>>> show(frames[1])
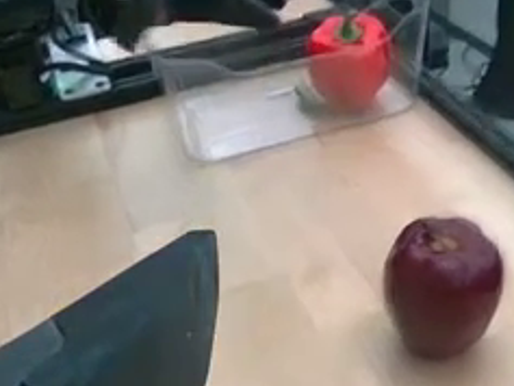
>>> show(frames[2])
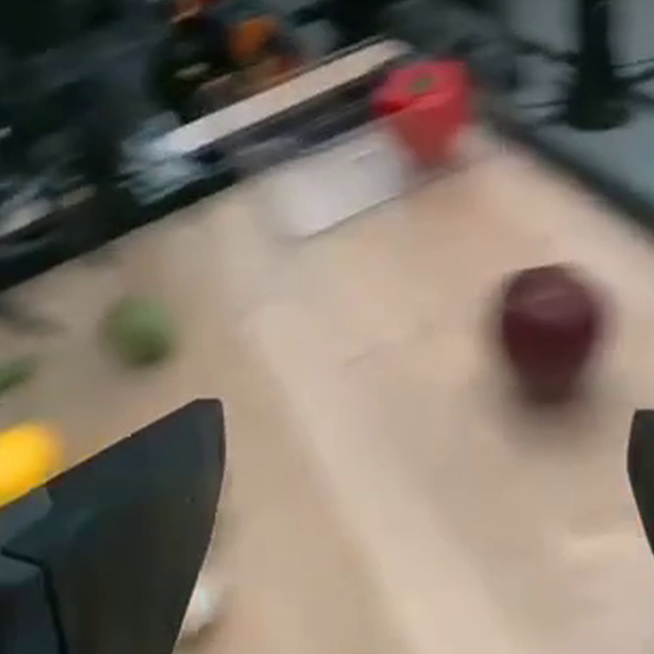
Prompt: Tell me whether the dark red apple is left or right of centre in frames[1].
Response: Right

